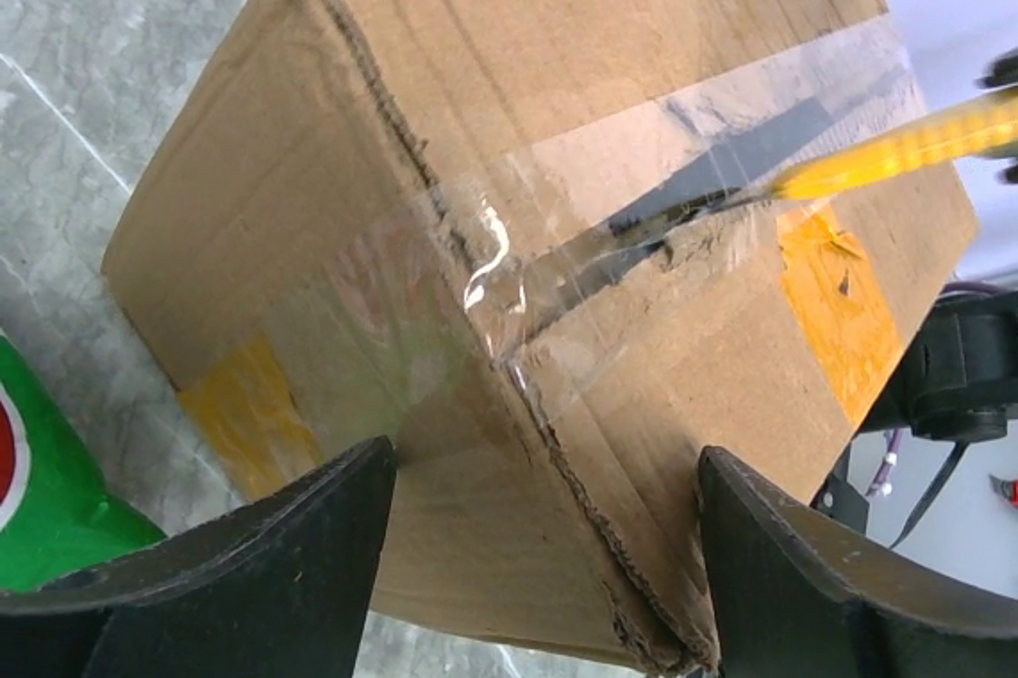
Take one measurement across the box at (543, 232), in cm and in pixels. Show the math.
True span ~ 17.4 cm
Endpoints: (225, 43), (858, 421)
Span in pixels = sqrt((858 - 225)**2 + (421 - 43)**2) = 737 px
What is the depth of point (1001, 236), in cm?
71.7
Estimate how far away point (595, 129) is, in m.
0.141
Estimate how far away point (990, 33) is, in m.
0.548
